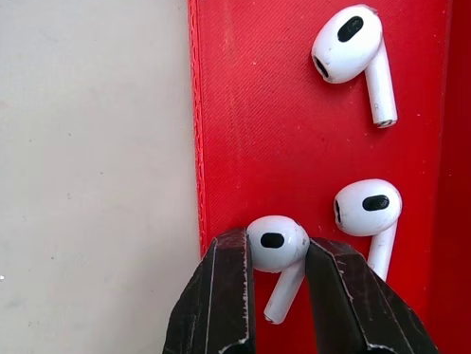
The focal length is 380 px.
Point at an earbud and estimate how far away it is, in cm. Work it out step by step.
Position in the image: (349, 46)
Edges: (321, 75), (388, 63)
Size in the image = sqrt((388 - 321)**2 + (75 - 63)**2) = 68 px
Physical size ~ 1.8 cm
Depth = focal length * physical size / size in the image = 380 * 1.8 / 68 = 10.1 cm
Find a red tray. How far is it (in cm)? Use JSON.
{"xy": [284, 137], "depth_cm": 11.0}
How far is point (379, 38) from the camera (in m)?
0.10
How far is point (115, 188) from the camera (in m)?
0.11
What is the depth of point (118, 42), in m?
0.11
